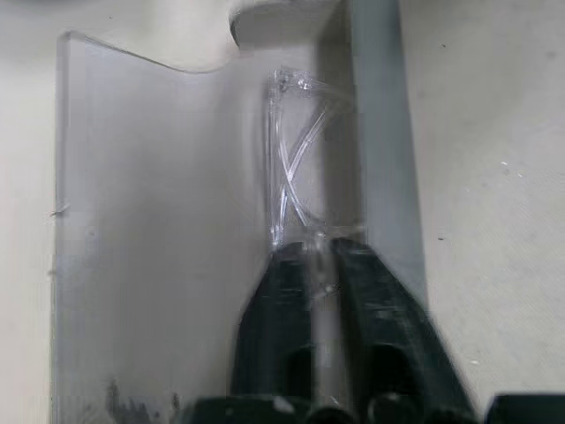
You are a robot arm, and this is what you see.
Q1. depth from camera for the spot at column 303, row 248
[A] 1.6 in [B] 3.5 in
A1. B

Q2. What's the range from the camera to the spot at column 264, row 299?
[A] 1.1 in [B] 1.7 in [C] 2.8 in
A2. C

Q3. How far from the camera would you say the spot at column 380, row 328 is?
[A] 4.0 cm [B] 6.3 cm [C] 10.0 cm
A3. B

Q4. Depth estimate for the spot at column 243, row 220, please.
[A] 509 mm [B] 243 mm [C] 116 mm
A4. C

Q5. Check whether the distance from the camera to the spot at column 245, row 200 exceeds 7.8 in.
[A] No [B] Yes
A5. A

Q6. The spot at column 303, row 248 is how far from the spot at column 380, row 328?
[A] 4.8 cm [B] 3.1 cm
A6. B

